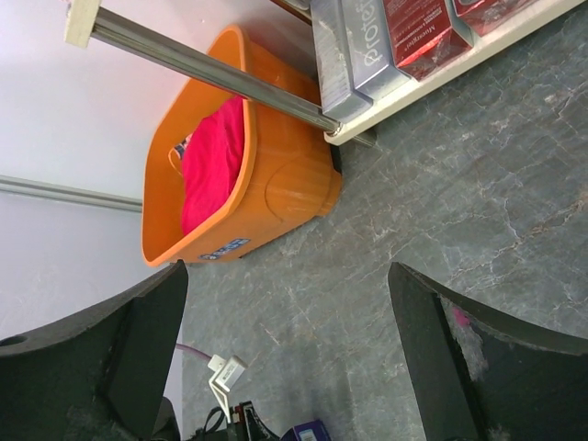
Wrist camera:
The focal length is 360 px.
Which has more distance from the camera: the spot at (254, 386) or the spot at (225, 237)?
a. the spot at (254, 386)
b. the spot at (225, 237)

a

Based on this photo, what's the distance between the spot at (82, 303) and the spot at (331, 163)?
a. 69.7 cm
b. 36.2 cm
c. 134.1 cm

a

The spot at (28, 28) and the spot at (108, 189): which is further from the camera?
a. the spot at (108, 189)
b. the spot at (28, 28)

a

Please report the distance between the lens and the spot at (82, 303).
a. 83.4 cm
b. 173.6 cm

a

